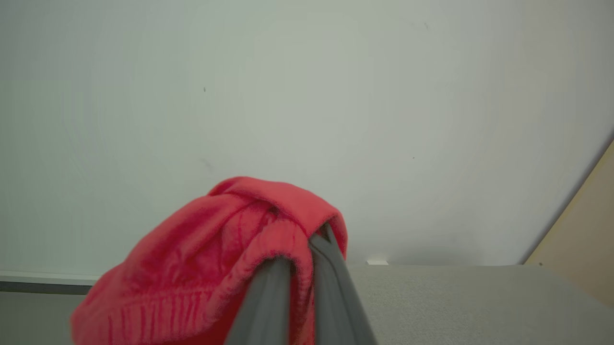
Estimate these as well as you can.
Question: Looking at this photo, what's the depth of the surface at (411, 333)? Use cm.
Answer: Around 32.3 cm.

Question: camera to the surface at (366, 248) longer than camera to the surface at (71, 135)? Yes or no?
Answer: Yes.

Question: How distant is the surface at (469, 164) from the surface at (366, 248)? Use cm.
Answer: Around 37.9 cm.

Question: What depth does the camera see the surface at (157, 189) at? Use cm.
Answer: Around 53.2 cm.

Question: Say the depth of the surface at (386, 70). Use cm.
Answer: Around 50.0 cm.

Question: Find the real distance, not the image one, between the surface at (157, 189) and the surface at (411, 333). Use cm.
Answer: Around 57.1 cm.

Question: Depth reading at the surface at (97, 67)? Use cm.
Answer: Around 41.3 cm.

